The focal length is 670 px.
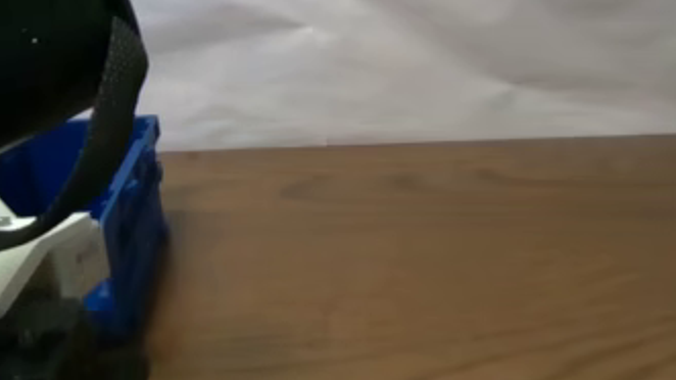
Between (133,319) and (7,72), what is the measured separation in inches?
10.34

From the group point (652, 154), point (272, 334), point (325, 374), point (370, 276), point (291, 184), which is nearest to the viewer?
point (325, 374)

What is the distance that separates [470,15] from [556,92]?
0.112 meters

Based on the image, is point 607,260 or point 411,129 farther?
point 411,129

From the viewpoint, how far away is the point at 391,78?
583 millimetres

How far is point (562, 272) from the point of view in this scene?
43.1 cm

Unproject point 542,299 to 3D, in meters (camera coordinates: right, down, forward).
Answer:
(0.127, 0.068, 0.406)

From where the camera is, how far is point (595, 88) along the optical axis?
1.979 ft

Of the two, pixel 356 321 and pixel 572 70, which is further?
pixel 572 70

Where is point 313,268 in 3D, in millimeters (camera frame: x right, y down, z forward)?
(-15, 53, 443)

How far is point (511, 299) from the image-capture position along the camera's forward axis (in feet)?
1.335

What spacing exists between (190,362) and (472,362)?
0.153 meters

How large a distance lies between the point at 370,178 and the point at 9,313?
385mm

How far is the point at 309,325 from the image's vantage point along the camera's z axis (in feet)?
1.277

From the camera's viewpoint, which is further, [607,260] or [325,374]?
[607,260]

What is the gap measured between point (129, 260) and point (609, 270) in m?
0.302

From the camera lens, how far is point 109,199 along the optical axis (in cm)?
35.8

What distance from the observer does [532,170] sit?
57.3 centimetres

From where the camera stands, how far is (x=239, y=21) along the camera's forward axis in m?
0.551

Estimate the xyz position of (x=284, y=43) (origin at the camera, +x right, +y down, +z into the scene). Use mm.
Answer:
(-43, -120, 562)

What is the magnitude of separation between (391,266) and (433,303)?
0.049 metres

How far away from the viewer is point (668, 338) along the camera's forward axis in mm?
368

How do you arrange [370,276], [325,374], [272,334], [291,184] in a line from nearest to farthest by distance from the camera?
[325,374], [272,334], [370,276], [291,184]
